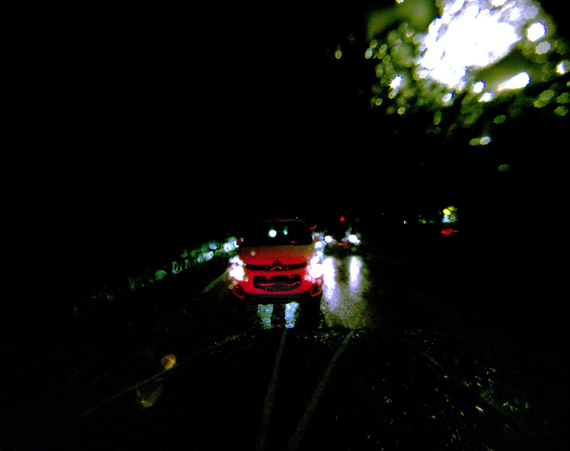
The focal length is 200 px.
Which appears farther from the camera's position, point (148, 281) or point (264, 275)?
point (148, 281)

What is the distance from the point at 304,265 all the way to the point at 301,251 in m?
0.44

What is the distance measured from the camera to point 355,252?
11117 mm

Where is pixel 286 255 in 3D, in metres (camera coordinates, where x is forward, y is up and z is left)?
(3.93, -0.55, -0.01)

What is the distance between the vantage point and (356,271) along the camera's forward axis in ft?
23.1

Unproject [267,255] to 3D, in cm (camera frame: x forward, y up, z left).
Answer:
(403, -55, 38)

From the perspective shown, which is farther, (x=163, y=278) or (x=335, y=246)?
(x=335, y=246)

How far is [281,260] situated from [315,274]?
2.23 ft

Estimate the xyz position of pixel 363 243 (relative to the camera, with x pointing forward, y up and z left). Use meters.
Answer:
(17.12, -1.32, -6.60)

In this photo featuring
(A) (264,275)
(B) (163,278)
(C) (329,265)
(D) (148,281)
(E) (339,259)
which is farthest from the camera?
(E) (339,259)

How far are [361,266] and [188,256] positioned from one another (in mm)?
6207

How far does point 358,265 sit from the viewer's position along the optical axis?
792cm

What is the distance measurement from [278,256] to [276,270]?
0.42 metres

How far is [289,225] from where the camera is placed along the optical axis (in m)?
5.11

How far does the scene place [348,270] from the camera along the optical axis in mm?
7122

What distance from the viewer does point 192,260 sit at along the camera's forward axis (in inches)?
260

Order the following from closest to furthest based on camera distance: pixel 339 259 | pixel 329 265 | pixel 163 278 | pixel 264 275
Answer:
pixel 264 275
pixel 163 278
pixel 329 265
pixel 339 259

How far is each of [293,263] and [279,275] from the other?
0.39 m

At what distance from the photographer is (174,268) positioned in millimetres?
5553

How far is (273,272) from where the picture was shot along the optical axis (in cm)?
346

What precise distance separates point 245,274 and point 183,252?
356cm

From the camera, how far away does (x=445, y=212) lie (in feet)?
225
